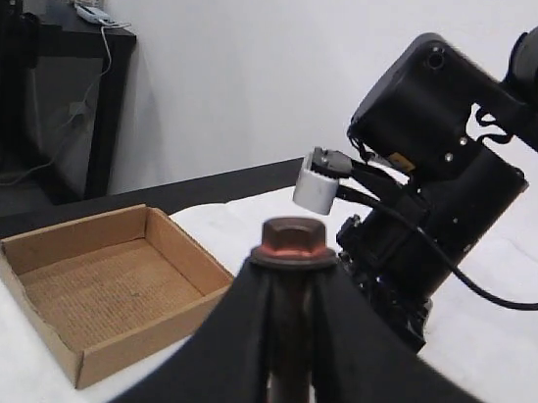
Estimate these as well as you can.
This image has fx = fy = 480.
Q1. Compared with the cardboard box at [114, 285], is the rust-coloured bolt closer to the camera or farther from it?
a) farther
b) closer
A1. b) closer

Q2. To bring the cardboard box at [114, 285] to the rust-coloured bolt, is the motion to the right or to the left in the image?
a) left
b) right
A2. b) right

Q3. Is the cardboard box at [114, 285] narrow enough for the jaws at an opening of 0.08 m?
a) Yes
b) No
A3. b) No

